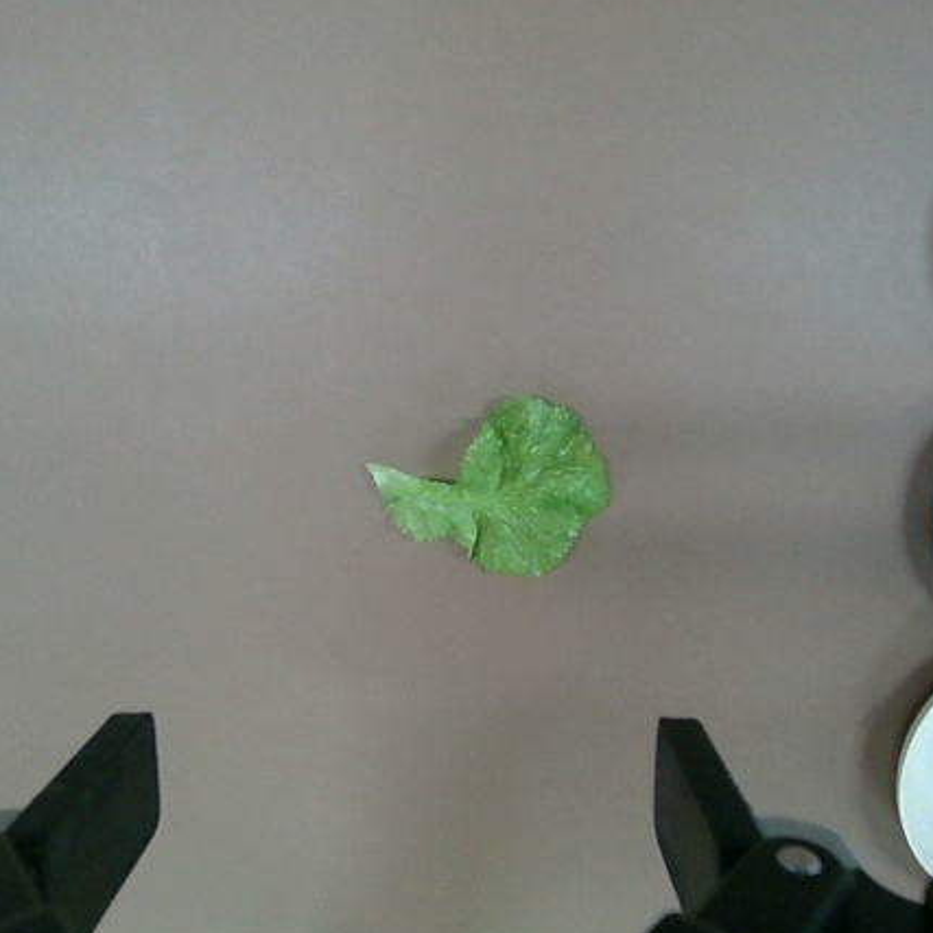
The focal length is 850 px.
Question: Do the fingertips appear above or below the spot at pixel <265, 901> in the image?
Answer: In the image, the fingertips are above the spot at pixel <265, 901>.

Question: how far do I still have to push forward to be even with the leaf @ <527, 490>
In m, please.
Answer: Around 0.438 m forward.

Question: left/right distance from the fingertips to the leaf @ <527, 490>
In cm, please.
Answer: For the leaf @ <527, 490>: 5.8 cm right.

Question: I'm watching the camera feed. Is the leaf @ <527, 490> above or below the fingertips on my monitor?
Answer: In the picture, the leaf @ <527, 490> is above the fingertips.

